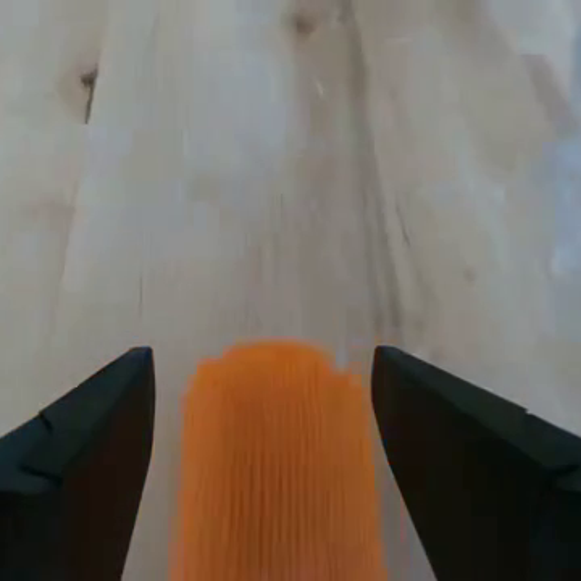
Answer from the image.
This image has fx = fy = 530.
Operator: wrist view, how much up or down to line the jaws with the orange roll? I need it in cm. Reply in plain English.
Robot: Looks like 3.9 cm down.
